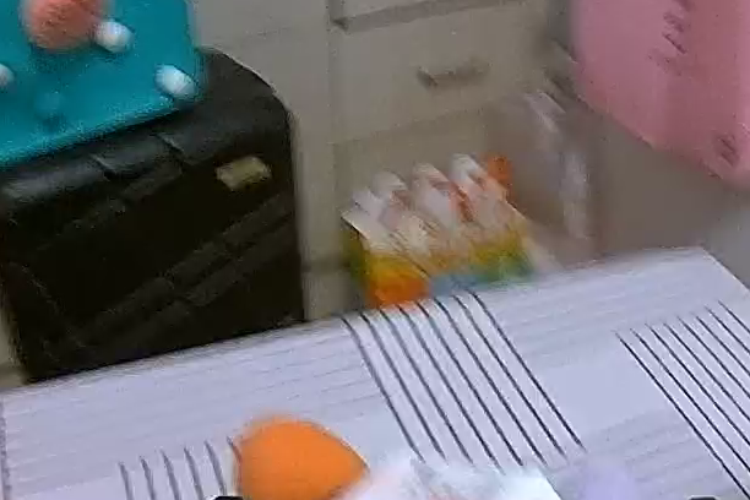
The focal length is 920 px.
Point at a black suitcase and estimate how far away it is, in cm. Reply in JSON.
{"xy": [152, 238], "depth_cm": 88.4}
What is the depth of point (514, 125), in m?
1.301
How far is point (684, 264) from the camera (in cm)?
51.1
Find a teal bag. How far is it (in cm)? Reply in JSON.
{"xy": [43, 33], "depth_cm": 71.8}
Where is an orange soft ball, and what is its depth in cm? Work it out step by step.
Pixel: (295, 465)
Endpoints: (237, 466), (365, 466)
Size in pixels = 365 - 237 = 128 px
Physical size ≈ 5.2 cm
Distance from the camera = focal length × physical size / size in pixels = 920 × 5.2 / 128 = 37.4 cm
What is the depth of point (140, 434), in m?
0.389
